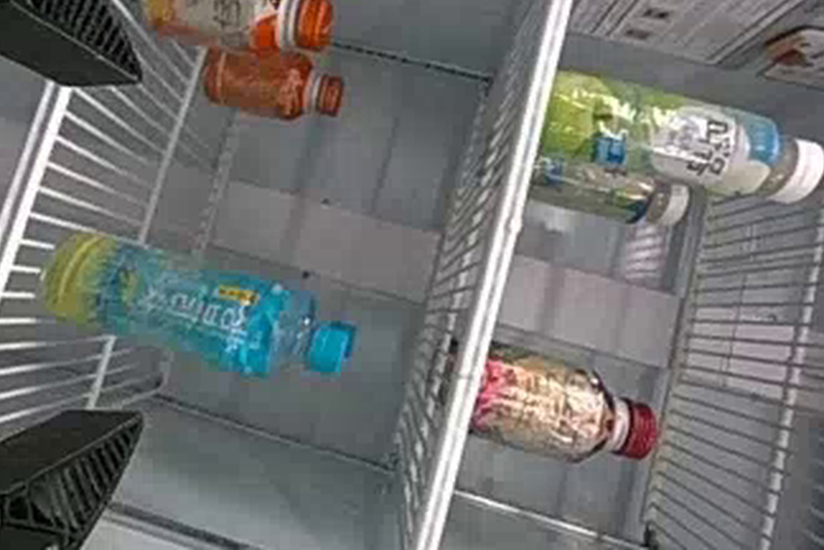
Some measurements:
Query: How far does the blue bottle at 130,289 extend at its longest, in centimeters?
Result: ~20.7 centimeters.
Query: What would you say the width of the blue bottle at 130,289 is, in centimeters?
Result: ~5.3 centimeters.
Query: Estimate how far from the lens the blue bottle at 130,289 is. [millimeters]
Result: ~357 millimeters.
